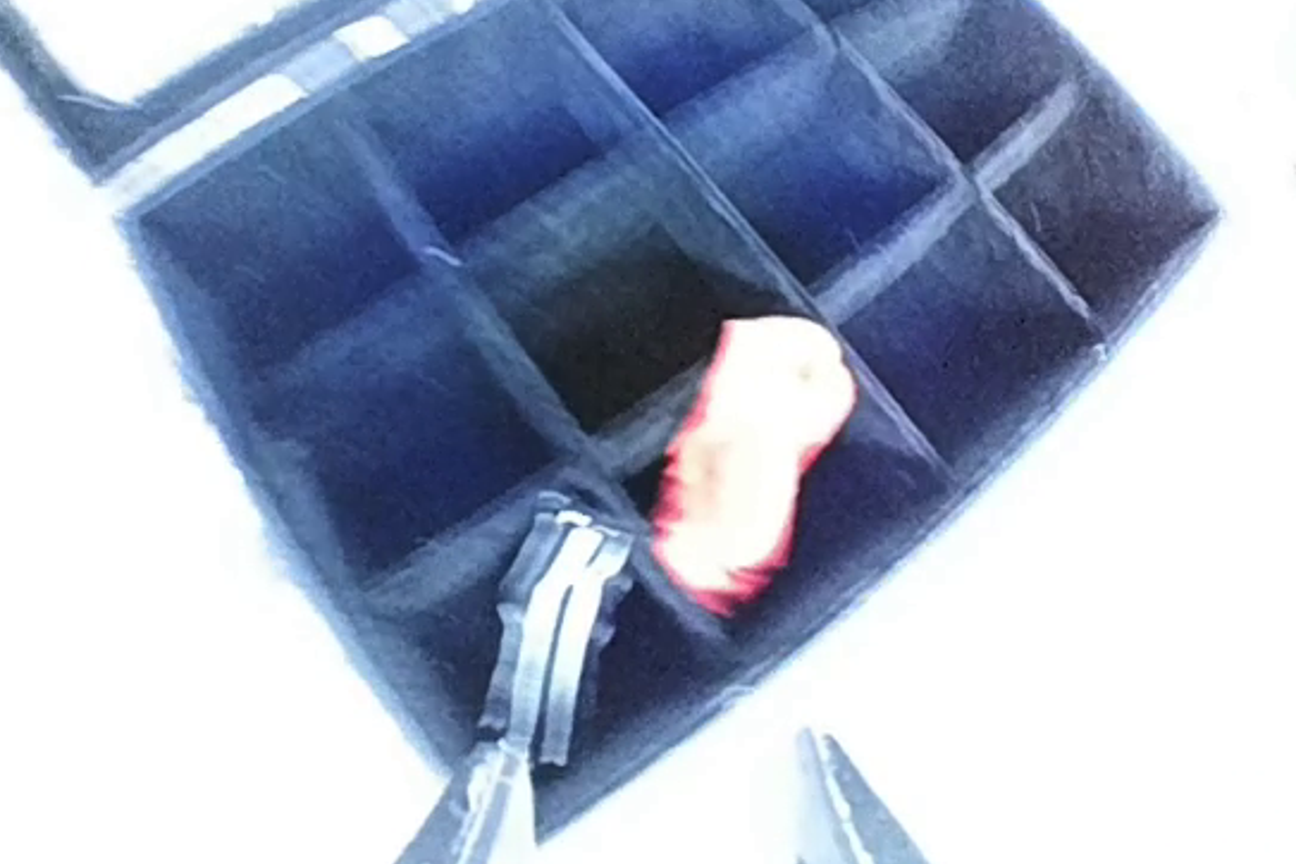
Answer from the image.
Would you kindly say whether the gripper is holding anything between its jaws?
No, the jaws are open and nothing appears to be held between them.
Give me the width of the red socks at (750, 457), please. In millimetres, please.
Approximately 44 millimeters.
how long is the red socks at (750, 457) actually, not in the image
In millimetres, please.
Approximately 92 millimeters.
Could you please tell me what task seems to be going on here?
Sorting items into a divided organizer
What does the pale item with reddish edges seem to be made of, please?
Soft fabric, it seems
